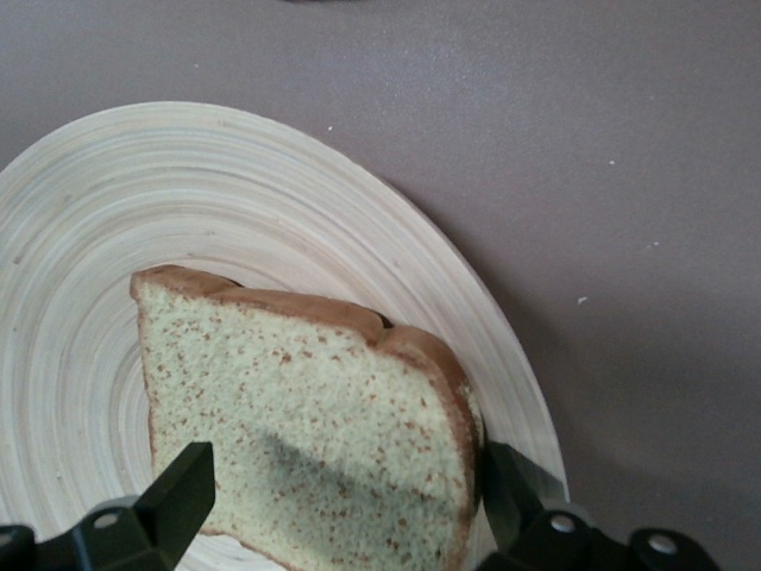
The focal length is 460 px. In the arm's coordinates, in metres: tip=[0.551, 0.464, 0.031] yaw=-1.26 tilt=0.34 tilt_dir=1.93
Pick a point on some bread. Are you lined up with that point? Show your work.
Bread: at (309, 403)
Where the gripper would land: (353, 455)
Gap right in the image ~ -0.012 m
Gap up in the image ~ 0.022 m
Image right, in the arm's axes = (cos(yaw), sin(yaw)) = (cos(-1.26), sin(-1.26)) = (0.306, -0.952)
Image up, in the arm's axes = (-sin(yaw), cos(yaw)) = (0.952, 0.306)
Move = gap right * image right + gap up * image up = -0.012 * (0.306, -0.952) + 0.022 * (0.952, 0.306) = (0.017, 0.018) m
Goal = tip + move = (0.551, 0.464) + (0.017, 0.018) = (0.568, 0.482) m
Distance to move = sqrt(0.017**2 + 0.018**2) = 0.025 m
Lined up (within 0.02 m)? 0.025 >= 0.02, so no
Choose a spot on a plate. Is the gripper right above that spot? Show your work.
Plate: at (238, 202)
Where the gripper would land: (353, 455)
Gap right in the image ~ -0.042 m
Gap up in the image ~ 0.090 m
Image right, in the arm's axes = (cos(yaw), sin(yaw)) = (cos(-1.26), sin(-1.26)) = (0.306, -0.952)
Image up, in the arm's axes = (-sin(yaw), cos(yaw)) = (0.952, 0.306)
Move = gap right * image right + gap up * image up = -0.042 * (0.306, -0.952) + 0.090 * (0.952, 0.306) = (0.073, 0.068) m
Goal = tip + move = (0.551, 0.464) + (0.073, 0.068) = (0.624, 0.532) m
Distance to move = sqrt(0.073**2 + 0.068**2) = 0.100 m
Lined up (within 0.02 m)? 0.100 >= 0.02, so no
